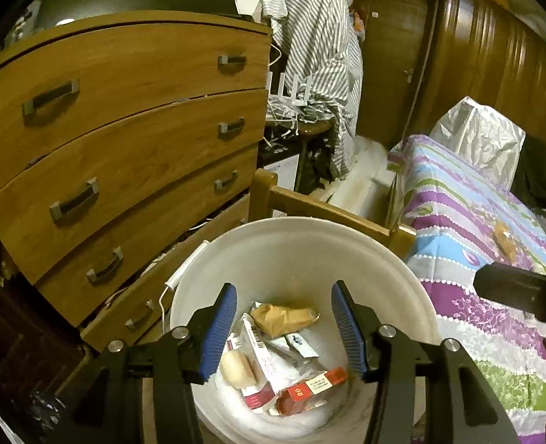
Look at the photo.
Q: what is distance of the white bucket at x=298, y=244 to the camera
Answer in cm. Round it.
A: 26
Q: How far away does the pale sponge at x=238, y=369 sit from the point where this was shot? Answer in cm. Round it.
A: 23
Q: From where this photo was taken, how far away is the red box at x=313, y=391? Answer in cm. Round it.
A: 21
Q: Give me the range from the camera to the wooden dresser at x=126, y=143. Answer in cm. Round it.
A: 33
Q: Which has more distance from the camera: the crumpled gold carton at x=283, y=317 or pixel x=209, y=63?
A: pixel x=209, y=63
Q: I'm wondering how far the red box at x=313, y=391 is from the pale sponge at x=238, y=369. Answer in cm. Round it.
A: 9
